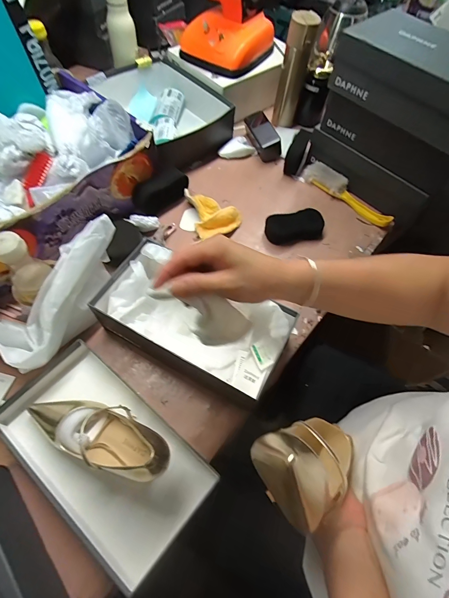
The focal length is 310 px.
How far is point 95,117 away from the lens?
1.905 ft

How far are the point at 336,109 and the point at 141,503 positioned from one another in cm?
79.5

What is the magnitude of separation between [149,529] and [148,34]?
1251 mm

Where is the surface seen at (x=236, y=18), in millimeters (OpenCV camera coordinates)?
(29, -664, 739)

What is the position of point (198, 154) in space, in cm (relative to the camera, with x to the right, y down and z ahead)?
(-6.2, -34.8, 75.2)

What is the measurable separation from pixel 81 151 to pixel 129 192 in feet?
0.353

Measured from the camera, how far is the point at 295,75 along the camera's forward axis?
0.749m

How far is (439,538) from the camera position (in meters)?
0.219

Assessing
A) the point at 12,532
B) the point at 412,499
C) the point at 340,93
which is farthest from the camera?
the point at 340,93

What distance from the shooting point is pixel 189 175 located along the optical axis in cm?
74.9

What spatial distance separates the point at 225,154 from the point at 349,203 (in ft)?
1.058

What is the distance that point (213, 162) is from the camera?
782 mm

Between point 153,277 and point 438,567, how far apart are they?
1.747 ft

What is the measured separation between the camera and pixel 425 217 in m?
0.979

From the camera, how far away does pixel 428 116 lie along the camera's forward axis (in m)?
0.528

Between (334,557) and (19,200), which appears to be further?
(19,200)

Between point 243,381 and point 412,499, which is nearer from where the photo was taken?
point 412,499

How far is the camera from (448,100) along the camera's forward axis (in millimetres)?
498

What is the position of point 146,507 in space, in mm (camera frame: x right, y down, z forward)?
(-108, 290, 434)

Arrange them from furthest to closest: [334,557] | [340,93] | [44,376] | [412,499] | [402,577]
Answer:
1. [340,93]
2. [44,376]
3. [334,557]
4. [412,499]
5. [402,577]

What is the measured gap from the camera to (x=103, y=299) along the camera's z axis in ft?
1.671

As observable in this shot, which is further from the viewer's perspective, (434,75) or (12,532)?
(434,75)

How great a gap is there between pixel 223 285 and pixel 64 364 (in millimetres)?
341
